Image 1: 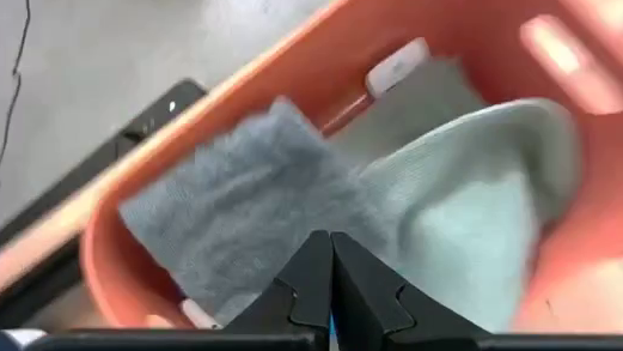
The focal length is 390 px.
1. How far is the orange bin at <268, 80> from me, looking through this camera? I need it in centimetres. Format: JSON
{"estimate_cm": 13.9}
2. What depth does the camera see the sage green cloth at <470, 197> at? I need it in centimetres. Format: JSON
{"estimate_cm": 14.8}
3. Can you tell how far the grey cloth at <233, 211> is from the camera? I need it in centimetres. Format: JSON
{"estimate_cm": 13.5}
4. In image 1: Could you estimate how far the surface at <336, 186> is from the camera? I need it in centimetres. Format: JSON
{"estimate_cm": 13.6}
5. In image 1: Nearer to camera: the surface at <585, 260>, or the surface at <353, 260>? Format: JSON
{"estimate": "surface at <353, 260>"}
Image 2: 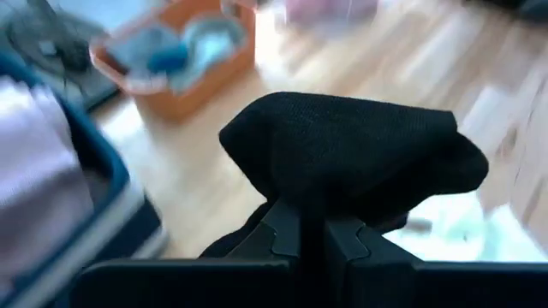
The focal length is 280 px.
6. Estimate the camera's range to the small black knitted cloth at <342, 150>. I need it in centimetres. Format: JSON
{"estimate_cm": 9.6}
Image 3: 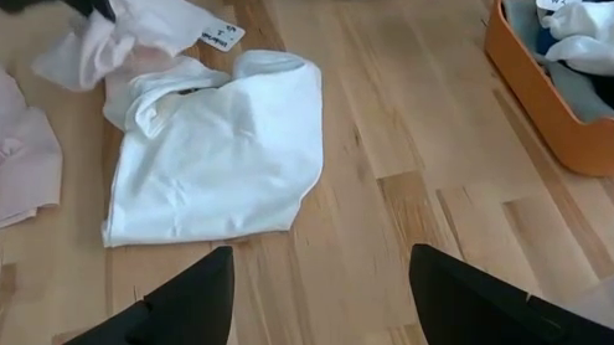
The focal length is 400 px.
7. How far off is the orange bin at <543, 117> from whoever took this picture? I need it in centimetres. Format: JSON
{"estimate_cm": 34.6}
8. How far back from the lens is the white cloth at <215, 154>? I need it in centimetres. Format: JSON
{"estimate_cm": 32.3}
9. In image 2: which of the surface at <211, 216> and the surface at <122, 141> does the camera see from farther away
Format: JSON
{"estimate": "surface at <122, 141>"}
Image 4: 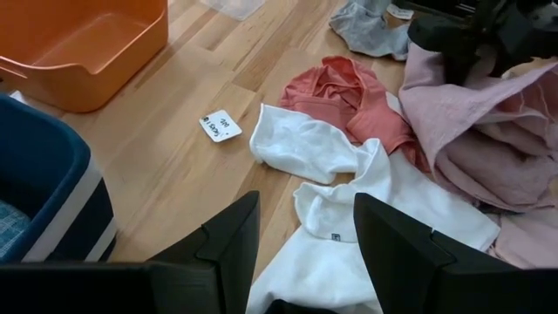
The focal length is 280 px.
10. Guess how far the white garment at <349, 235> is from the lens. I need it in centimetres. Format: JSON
{"estimate_cm": 28.3}
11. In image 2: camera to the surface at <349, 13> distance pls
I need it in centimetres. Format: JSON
{"estimate_cm": 43.7}
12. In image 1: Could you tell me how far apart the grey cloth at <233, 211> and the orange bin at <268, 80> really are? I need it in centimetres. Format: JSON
{"estimate_cm": 4.9}
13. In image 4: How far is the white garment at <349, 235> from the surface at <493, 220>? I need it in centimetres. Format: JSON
{"estimate_cm": 17.9}
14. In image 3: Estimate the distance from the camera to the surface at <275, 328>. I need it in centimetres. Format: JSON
{"estimate_cm": 27.9}
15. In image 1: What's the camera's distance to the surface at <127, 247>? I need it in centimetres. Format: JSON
{"estimate_cm": 14.7}
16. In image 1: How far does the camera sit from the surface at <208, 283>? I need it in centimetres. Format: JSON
{"estimate_cm": 13.8}
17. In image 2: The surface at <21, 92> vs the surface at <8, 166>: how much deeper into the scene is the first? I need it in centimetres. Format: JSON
{"estimate_cm": 3.4}
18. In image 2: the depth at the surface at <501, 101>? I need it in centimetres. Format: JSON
{"estimate_cm": 35.0}
